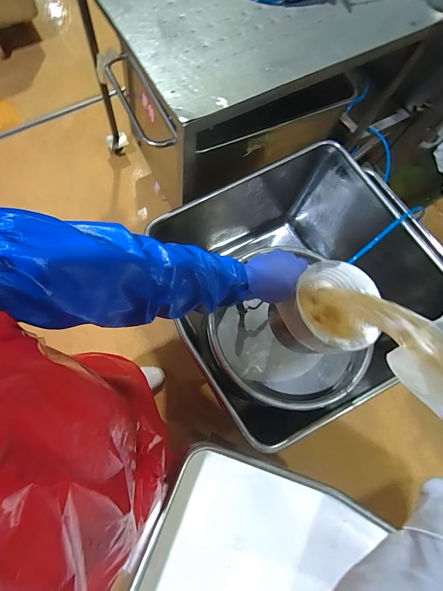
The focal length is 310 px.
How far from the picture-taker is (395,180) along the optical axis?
1573 mm

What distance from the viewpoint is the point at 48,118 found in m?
1.605

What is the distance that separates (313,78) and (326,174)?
32.8 centimetres

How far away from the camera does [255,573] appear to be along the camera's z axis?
2.771ft

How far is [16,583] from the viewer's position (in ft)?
0.602

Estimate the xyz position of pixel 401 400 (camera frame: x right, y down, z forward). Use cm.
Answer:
(71.4, 41.6, 142.2)

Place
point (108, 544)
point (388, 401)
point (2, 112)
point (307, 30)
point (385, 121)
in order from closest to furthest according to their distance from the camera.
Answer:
1. point (108, 544)
2. point (307, 30)
3. point (385, 121)
4. point (388, 401)
5. point (2, 112)

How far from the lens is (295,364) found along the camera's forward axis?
81.1 centimetres

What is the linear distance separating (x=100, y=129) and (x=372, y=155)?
1391 millimetres

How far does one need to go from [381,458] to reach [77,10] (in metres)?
3.156

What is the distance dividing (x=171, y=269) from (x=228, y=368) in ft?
1.295

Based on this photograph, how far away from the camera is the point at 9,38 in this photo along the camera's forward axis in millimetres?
1570

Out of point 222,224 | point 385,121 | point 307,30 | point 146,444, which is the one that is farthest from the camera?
point 385,121

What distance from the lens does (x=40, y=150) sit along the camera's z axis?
158.9 cm

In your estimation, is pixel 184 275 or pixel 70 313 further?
pixel 184 275

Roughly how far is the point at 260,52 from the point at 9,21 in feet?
5.879

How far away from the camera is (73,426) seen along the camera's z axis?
267mm

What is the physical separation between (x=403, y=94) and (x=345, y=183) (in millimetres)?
619

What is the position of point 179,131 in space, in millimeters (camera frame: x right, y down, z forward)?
(-105, -389, 694)

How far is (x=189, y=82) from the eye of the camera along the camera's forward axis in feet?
2.309

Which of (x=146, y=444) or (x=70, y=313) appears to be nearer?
(x=70, y=313)

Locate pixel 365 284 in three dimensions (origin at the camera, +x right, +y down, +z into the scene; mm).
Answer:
(256, -25, 613)

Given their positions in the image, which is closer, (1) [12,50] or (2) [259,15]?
(2) [259,15]
